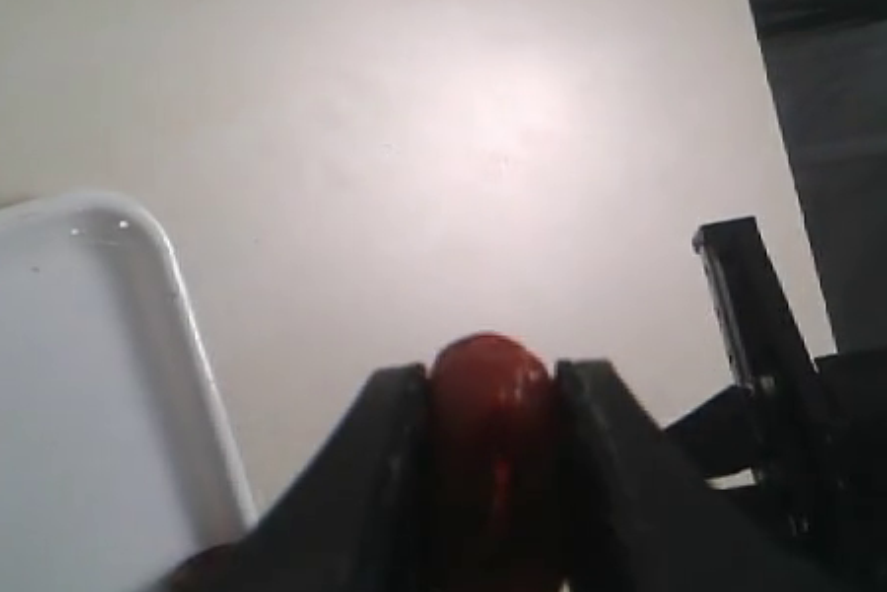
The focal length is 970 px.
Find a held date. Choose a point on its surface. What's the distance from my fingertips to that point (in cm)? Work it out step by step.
Where the fingertips would meet: pixel (488, 435), depth ≈ 12.0 cm
Held date: pixel (493, 484), depth ≈ 10.3 cm
Forward = object depth − fingertip depth = 10.3 − 12.0 = -1.7 cm
Right of the fingertips ≈ 0.0 cm
Down from the fingertips ≈ 0.1 cm
Total distance = √(forward² + right² + down²) = √((-1.7)² + 0.0² + 0.1²) = 1.7 cm
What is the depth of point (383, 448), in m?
0.094
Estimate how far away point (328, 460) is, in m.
0.092
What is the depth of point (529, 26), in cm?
56.6
